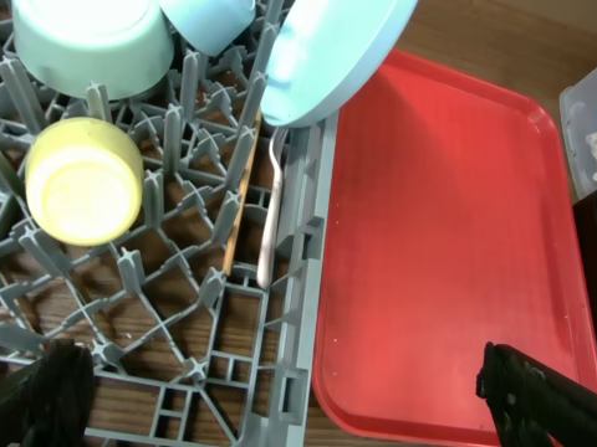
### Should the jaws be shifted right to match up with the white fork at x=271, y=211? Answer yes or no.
no

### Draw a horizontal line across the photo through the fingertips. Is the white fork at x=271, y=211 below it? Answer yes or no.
no

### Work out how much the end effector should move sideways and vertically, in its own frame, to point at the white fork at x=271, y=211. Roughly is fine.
left by 1 cm, then down by 7 cm

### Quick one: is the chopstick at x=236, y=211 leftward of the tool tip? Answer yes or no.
yes

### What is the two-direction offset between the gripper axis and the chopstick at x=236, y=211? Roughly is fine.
left by 3 cm, then down by 4 cm

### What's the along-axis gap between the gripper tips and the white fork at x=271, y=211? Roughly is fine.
around 24 cm

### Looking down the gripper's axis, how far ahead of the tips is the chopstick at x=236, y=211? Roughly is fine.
around 17 cm

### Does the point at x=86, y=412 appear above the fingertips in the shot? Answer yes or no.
no

